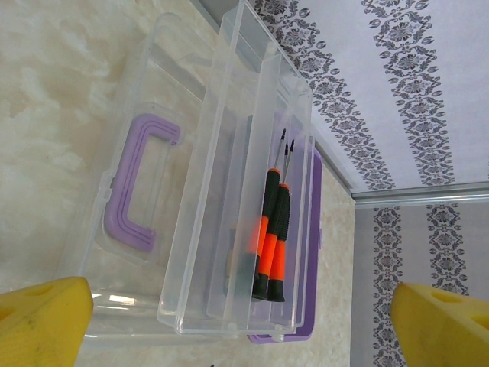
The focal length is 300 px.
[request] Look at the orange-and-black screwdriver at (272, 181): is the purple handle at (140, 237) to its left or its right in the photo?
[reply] Left
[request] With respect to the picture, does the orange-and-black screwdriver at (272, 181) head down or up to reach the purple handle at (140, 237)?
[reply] Down
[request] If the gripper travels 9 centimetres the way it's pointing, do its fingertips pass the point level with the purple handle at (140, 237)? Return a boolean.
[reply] False
